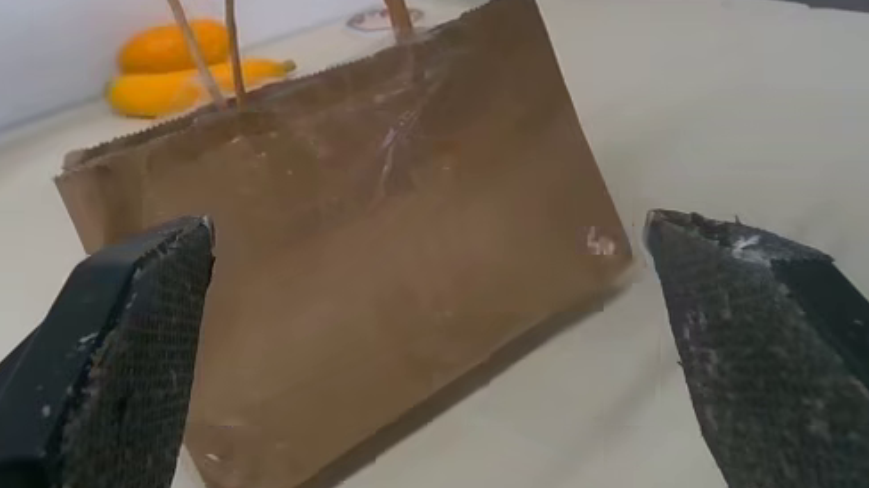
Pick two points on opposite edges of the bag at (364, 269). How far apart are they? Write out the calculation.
Real size ≈ 12.9 cm
Opposite edges: (292, 82), (417, 406)
Size in the image = sqrt((417 - 292)^2 + (406 - 82)^2) = 347 px
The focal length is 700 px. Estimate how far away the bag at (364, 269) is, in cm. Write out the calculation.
Depth = focal length * real size / size in the image = 700 * 12.9 / 347 = 26.0 cm
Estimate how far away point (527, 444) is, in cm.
25.7
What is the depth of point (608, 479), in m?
0.24
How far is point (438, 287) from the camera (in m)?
0.27
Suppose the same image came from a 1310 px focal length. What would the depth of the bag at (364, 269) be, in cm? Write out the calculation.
Depth = focal length * real size / size in the image = 1310 * 12.9 / 347 = 48.7 cm
